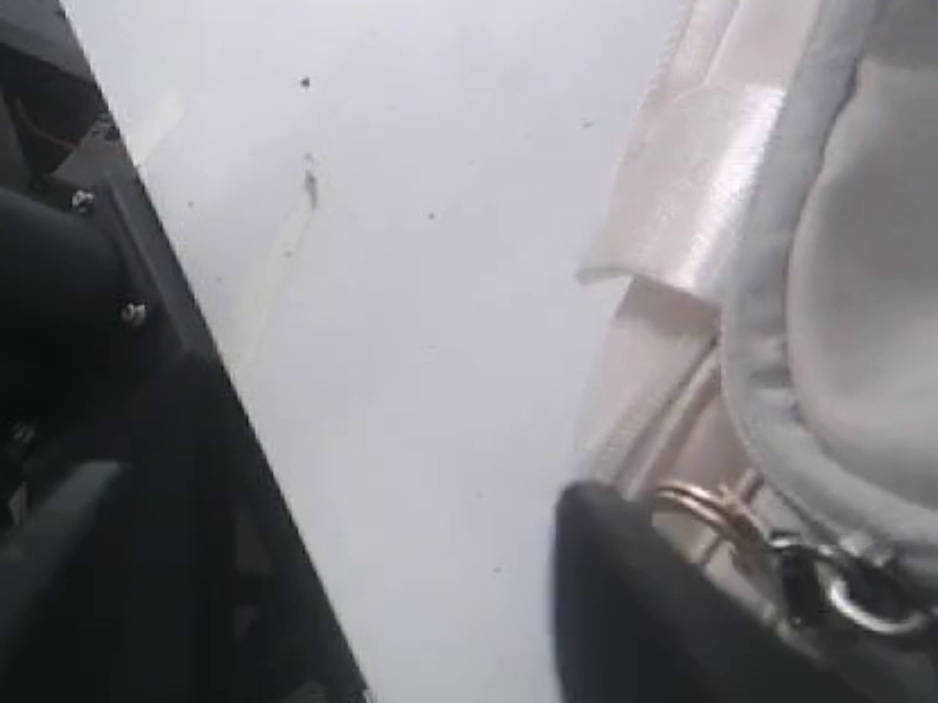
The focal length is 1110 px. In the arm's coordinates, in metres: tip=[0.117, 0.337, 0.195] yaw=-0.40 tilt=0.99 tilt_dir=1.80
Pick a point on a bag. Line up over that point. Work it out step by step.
Bag: at (832, 410)
Where the gripper would land: (894, 651)
Offset right in the picture ≈ 0.040 m (measured in the arm's xy plane; from this camera angle, the point appears left of the landing spot)
Offset up in the picture ≈ 0.019 m
Picture right, in the arm's axes = (cos(yaw), sin(yaw)) = (cos(-0.40), sin(-0.40)) = (0.921, -0.389)
Picture up, in the arm's axes = (-sin(yaw), cos(yaw)) = (0.389, 0.921)
Move = offset right * picture right + offset up * picture up = 0.040 * (0.921, -0.389) + 0.019 * (0.389, 0.921) = (0.044, 0.002) m
Target = tip + move = (0.117, 0.337) + (0.044, 0.002) = (0.161, 0.339) m
Length of the move = sqrt(0.044^2 + 0.002^2) = 0.044 m
Lined up already (within 0.02 m)? 0.044 >= 0.02, so no
